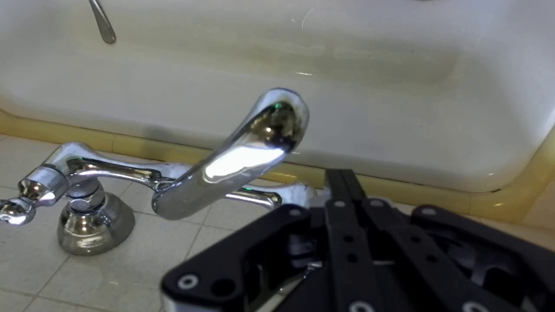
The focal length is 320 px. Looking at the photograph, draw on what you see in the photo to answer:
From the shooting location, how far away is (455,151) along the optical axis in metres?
0.421

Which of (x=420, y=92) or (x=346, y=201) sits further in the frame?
(x=420, y=92)

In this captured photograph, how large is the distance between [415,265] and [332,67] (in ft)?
1.526

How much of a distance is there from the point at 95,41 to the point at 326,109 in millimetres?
410

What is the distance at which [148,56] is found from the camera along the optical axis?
0.548 metres

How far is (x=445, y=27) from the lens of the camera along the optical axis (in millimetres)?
449

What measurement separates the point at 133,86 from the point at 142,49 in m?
0.088

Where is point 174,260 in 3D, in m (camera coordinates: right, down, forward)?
(-0.107, 0.105, 0.323)

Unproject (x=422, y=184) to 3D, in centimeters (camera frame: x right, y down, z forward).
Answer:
(18.7, 3.5, 41.6)

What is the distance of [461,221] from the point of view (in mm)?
113

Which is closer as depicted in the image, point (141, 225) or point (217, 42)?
point (141, 225)

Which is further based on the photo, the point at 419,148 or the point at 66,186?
the point at 419,148

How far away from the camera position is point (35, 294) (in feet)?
0.939

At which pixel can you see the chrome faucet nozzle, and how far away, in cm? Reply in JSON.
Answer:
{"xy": [234, 160], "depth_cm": 17.0}

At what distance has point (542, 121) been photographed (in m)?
0.352

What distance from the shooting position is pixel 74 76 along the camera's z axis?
1.655 feet

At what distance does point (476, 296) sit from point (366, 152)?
364 millimetres

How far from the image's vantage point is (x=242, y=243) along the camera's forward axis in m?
0.101
